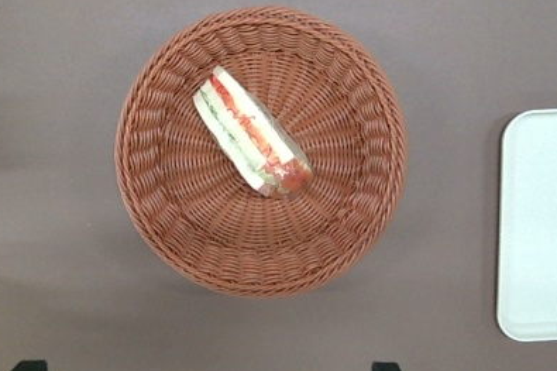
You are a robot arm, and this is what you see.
Q: Held up at the same distance, which would hide a smaller area of the wall behind it, the sandwich or the basket located at 152,202?
A: the sandwich
Q: Sweeping sideways from the photo's centre, which direction gets you to the basket located at 152,202 before you hit the edge, right or left?
A: left
Q: If you cut the photo in half but wanted to keep the part of the basket located at 152,202, which half would you throw away, right or left?
A: right
Q: If a lid made to fit the basket located at 152,202 were put over the sandwich, would it be too small?
A: no
